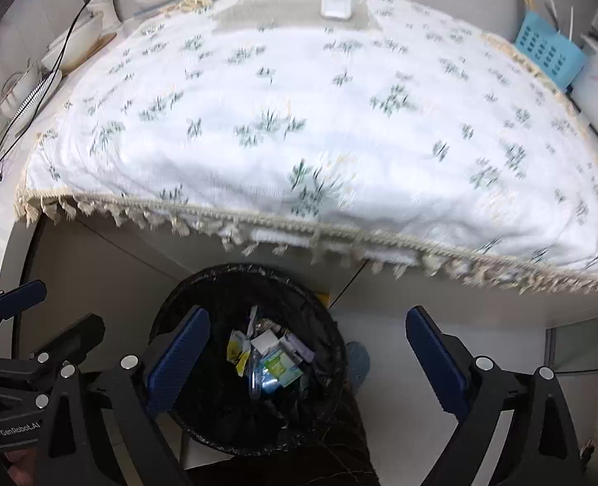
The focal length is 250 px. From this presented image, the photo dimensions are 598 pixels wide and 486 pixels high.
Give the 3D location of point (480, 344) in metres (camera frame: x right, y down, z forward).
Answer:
(0.779, 0.444, 0.828)

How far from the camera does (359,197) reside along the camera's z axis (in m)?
0.143

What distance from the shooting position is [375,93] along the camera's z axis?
173 millimetres

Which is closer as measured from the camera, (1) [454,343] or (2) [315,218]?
(1) [454,343]

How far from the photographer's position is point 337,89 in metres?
0.174

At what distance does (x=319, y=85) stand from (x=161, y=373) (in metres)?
0.210

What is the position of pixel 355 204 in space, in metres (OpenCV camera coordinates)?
(0.033, -0.023, 0.145)

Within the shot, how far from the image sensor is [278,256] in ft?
1.230

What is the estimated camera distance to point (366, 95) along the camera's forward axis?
0.563 feet

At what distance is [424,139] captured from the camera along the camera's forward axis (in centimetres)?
15.5

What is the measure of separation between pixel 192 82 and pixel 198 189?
11.7 centimetres

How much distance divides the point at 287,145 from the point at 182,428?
14.77 inches

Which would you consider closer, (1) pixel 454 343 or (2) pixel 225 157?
(1) pixel 454 343

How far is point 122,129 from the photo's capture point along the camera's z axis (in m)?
0.168

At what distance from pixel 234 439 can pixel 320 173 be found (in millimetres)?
365

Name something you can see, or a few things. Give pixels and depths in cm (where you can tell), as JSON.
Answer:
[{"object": "blue slipper", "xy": [357, 359], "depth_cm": 81.8}, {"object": "tasselled fringe", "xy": [306, 227], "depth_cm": 17.5}, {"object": "small white box", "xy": [337, 3]}, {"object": "pale purple wrapper", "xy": [301, 348], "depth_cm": 47.8}, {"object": "black liner", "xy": [217, 297], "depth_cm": 40.1}]

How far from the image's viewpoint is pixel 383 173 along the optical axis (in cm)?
14.1

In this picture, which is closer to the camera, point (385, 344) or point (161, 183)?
point (161, 183)
